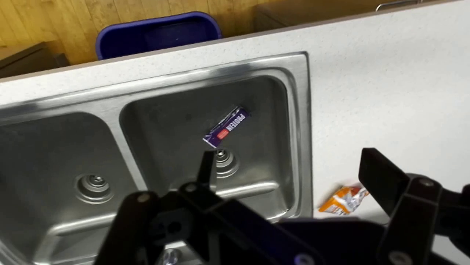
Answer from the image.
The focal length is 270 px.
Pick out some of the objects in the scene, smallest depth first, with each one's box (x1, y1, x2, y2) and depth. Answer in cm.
1. stainless steel sink: [0, 53, 312, 265], 72.4 cm
2. orange snack packet: [319, 185, 369, 215], 72.7 cm
3. purple protein bar: [203, 106, 249, 148], 73.0 cm
4. blue plastic bin: [95, 12, 222, 60], 84.4 cm

